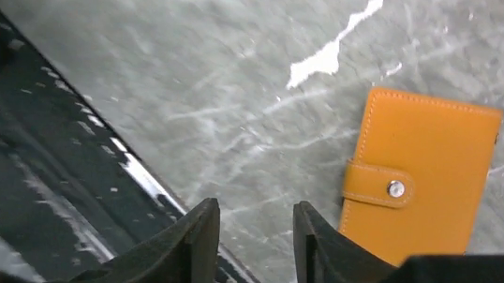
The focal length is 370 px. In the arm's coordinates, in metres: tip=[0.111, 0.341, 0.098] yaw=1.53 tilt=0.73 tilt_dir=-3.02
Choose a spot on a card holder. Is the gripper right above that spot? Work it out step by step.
Card holder: pixel (422, 175)
Where the gripper would land: (285, 167)
Offset right in the picture ≈ 0.079 m
Offset up in the picture ≈ 0.000 m
Picture right, in the arm's axes = (cos(yaw), sin(yaw)) = (cos(1.53), sin(1.53)) = (0.041, 0.999)
Picture up, in the arm's axes = (-sin(yaw), cos(yaw)) = (-0.999, 0.041)
Move = offset right * picture right + offset up * picture up = 0.079 * (0.041, 0.999) + 0.000 * (-0.999, 0.041) = (0.003, 0.079) m
New position = tip + move = (0.111, 0.341) + (0.003, 0.079) = (0.114, 0.420) m
Distance to move = sqrt(0.003^2 + 0.079^2) = 0.079 m
Lined up (within 0.02 m)? 0.079 >= 0.02, so no
